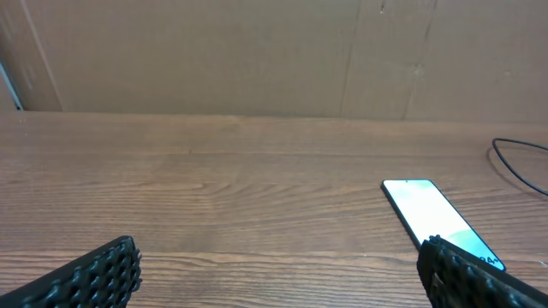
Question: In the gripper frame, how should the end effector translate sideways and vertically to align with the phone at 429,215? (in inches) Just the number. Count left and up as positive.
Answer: (-7.6, -5.8)

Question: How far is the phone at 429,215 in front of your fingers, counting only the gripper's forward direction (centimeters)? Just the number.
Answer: 20.5

